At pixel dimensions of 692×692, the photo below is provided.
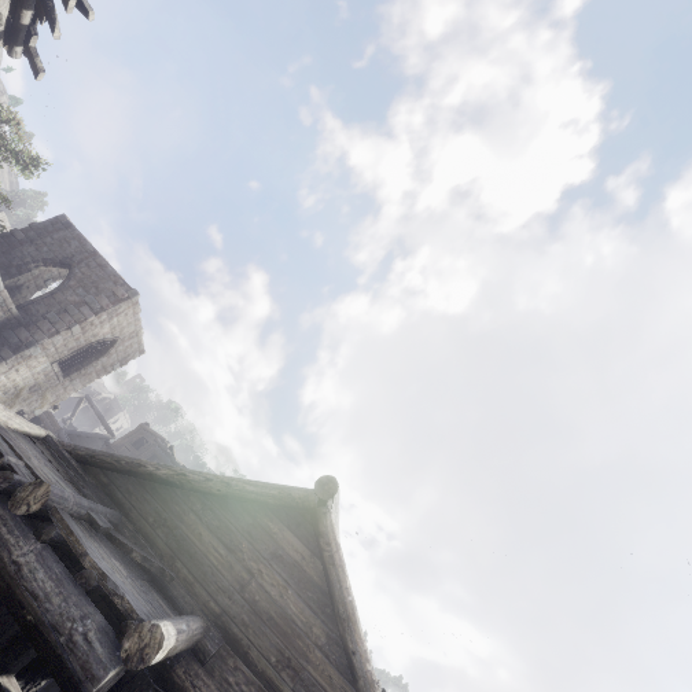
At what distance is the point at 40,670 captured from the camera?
7.87 metres

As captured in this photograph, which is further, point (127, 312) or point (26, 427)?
point (127, 312)

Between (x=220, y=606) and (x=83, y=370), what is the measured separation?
20057 millimetres

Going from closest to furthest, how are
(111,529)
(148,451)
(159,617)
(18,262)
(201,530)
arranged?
(159,617) → (111,529) → (201,530) → (18,262) → (148,451)

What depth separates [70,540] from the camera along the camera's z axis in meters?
5.50

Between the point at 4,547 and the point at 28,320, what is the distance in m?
17.9

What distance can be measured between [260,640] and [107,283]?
19.5 m

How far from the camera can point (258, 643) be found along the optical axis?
6.88m

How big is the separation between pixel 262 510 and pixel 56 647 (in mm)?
3582

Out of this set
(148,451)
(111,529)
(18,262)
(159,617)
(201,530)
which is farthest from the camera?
(148,451)

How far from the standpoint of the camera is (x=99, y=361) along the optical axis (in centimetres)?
2390

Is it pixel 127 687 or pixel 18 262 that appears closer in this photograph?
pixel 127 687

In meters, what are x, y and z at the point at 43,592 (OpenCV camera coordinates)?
(-3.26, 2.65, 4.95)

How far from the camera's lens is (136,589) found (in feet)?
19.8

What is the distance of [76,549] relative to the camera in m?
5.46

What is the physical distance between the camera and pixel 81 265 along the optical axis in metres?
21.7

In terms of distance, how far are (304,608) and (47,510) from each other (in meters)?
4.02

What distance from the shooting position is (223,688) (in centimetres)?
645

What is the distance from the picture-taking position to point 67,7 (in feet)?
28.1

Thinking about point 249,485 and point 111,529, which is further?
point 249,485

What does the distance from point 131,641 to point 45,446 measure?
4.64 meters

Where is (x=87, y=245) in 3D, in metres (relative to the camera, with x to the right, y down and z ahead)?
(-12.84, -5.07, 22.32)

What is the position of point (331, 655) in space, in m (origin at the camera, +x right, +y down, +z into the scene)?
(-0.21, 4.73, 6.84)
